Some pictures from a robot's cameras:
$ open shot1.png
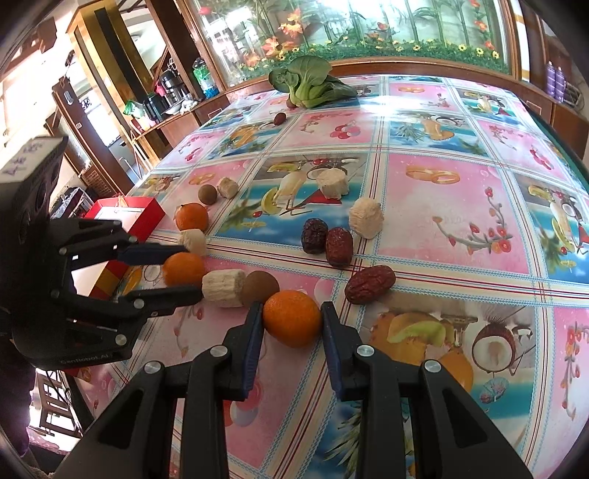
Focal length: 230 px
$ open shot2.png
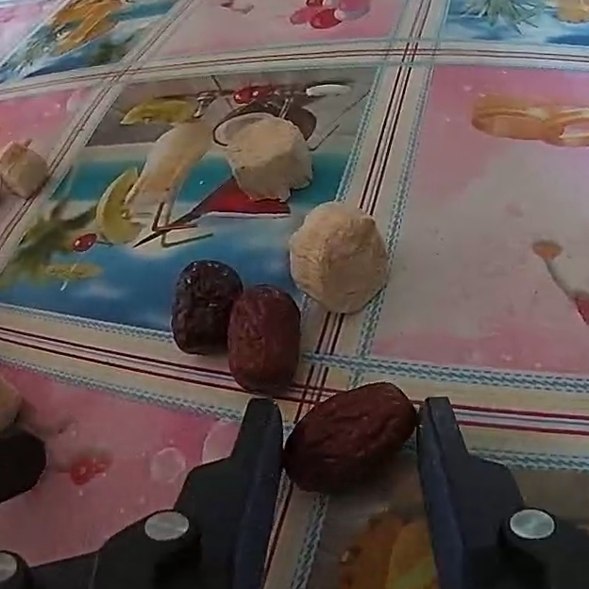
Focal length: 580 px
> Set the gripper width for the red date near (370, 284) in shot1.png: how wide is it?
1.9 cm
